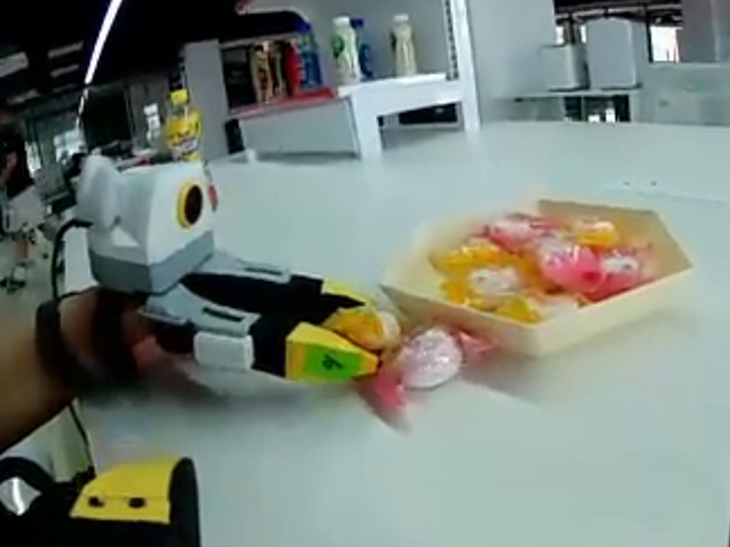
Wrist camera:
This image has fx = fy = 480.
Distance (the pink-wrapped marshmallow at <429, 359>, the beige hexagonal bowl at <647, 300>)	12.7 cm
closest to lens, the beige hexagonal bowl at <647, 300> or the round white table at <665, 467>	The round white table
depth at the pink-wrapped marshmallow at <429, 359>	23.7 cm
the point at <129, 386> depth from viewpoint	30.6 cm
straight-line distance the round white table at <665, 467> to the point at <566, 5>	639.8 cm
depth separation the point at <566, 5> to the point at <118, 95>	81.2 cm
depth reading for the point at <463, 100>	117.0 cm
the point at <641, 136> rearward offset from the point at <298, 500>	62.0 cm
